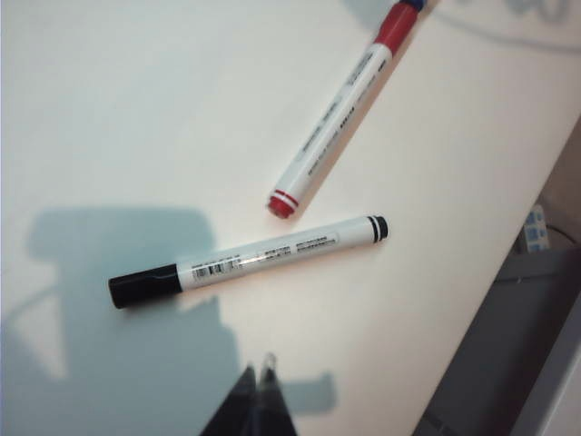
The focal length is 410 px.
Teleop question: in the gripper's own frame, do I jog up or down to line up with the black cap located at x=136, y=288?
down
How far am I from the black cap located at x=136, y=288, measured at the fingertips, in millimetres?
121 mm
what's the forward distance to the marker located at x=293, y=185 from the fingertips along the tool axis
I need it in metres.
0.133 m
